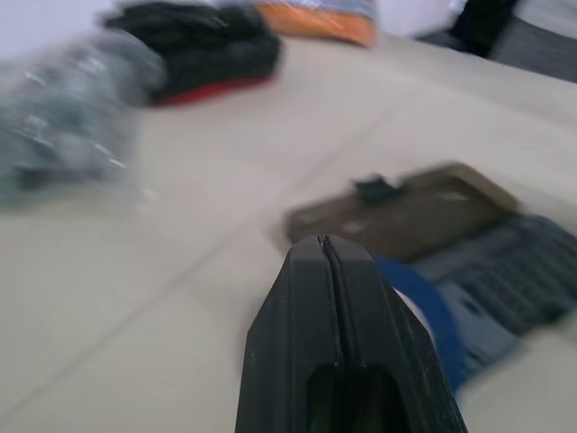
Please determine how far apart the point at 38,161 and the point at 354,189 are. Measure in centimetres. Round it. 26 centimetres
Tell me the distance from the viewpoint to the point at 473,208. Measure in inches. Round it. 13 inches
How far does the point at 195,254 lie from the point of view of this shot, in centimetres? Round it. 27 centimetres
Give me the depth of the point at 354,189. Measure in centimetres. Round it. 33 centimetres
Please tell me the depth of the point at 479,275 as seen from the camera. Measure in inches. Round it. 10 inches
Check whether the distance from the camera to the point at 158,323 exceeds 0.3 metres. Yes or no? no
